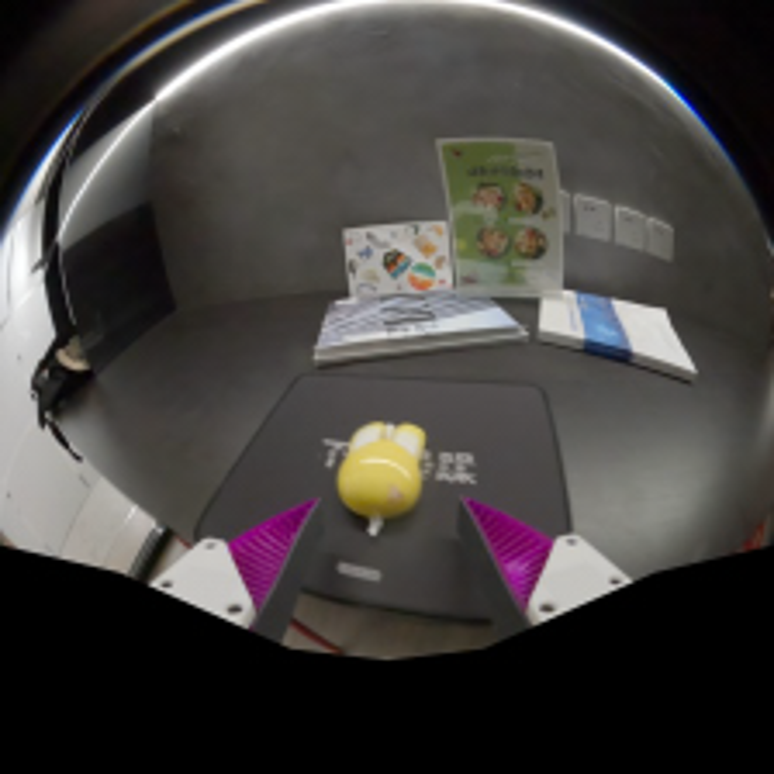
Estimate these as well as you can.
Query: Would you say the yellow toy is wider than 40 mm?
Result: Yep.
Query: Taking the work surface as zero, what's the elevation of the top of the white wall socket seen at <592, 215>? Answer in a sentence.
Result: Its top is 228 mm up.
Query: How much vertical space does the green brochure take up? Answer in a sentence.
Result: It's 307 mm tall.
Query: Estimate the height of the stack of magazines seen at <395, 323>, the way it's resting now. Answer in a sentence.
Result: It stands 22 mm high.
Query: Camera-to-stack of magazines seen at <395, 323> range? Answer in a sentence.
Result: That's 464 mm.
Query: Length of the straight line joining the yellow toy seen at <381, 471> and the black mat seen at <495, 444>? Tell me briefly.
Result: Around 118 mm, point to point.
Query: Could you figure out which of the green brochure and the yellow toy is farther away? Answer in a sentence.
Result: The green brochure is the more distant one.
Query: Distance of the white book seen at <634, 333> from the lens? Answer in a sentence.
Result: It's roughly 363 mm from the lens.
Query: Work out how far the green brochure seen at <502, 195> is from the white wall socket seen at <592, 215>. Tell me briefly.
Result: About 223 mm, straight-line.
